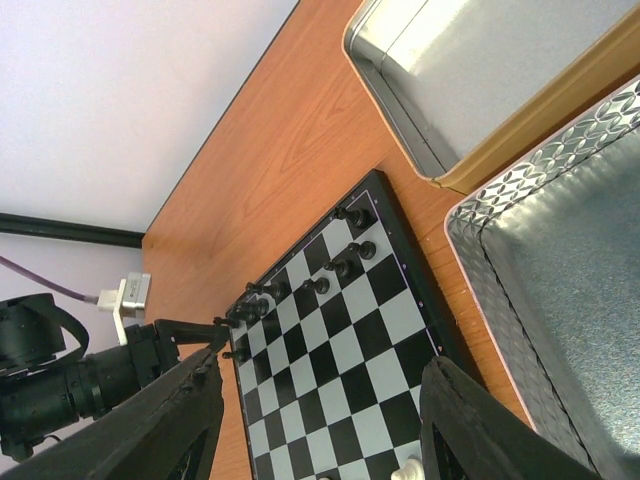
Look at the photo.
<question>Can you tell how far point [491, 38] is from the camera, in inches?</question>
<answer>11.2 inches</answer>
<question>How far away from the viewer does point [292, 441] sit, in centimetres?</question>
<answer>36.2 centimetres</answer>
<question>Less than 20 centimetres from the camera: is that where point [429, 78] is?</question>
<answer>No</answer>
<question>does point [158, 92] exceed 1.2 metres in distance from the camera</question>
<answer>No</answer>
